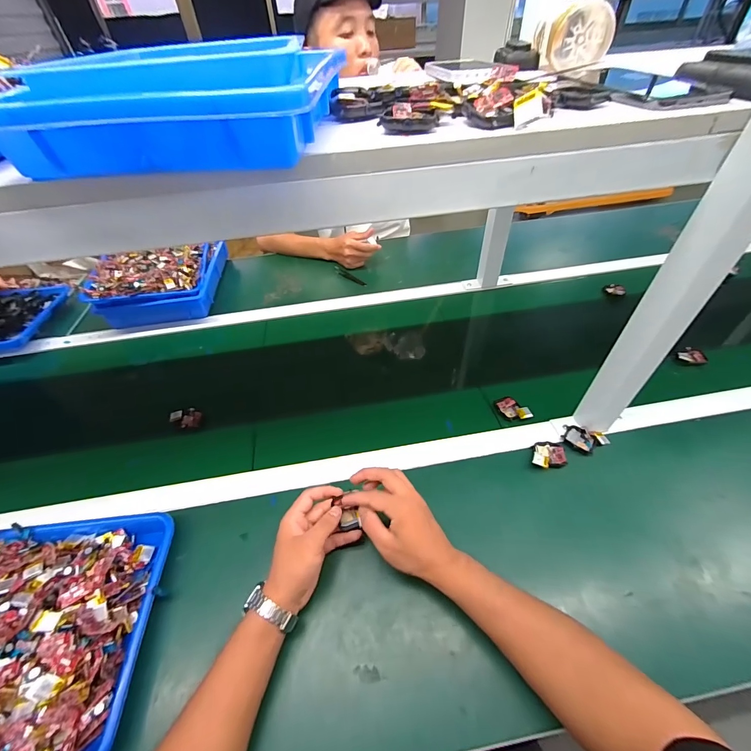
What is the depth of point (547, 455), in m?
0.53
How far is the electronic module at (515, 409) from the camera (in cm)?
59.6
